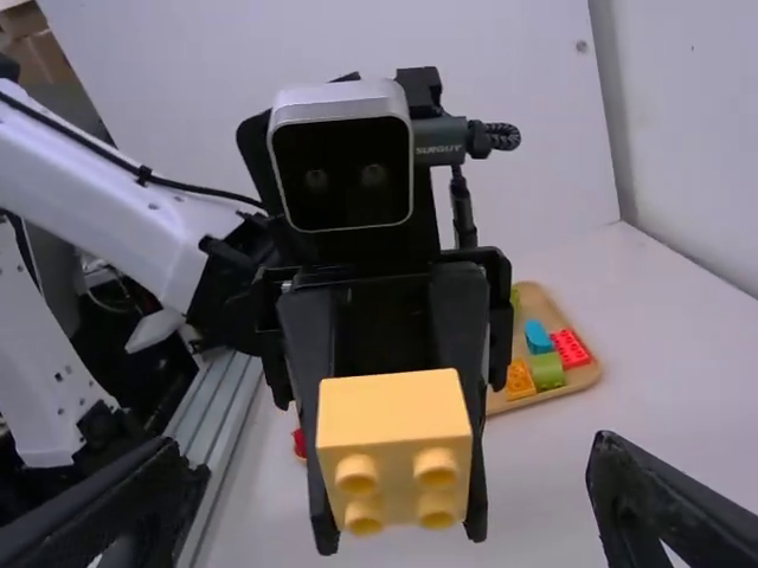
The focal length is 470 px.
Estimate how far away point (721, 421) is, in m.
0.420
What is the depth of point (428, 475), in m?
0.097
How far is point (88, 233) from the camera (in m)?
0.266
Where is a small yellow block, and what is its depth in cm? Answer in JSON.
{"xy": [519, 385], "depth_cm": 52.1}
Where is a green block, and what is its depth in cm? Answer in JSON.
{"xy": [548, 375], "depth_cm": 51.8}
